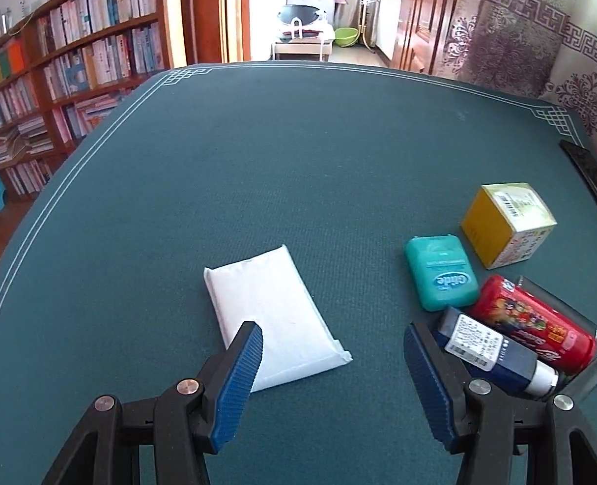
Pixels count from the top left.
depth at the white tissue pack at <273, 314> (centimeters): 15
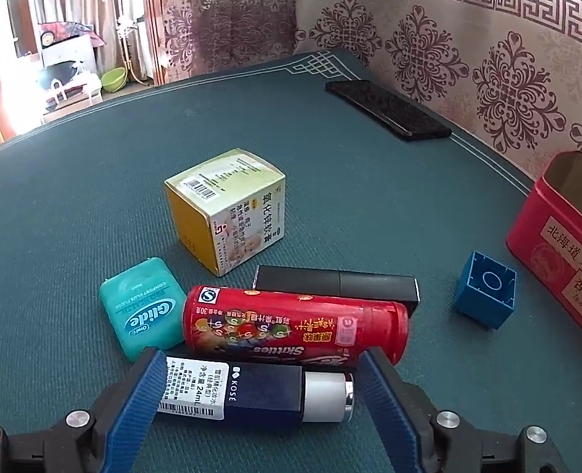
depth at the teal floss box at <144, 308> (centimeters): 14
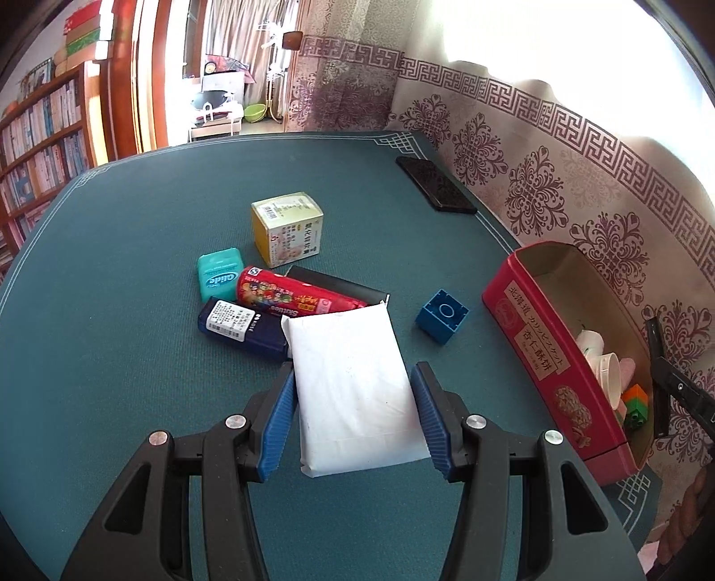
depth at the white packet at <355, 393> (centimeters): 11
